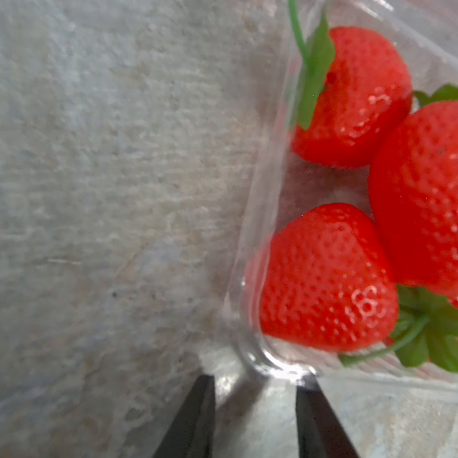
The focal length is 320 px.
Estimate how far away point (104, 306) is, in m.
0.089
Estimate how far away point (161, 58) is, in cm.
10.1
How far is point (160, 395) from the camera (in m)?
0.094
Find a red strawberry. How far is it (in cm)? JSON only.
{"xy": [328, 297], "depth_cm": 8.4}
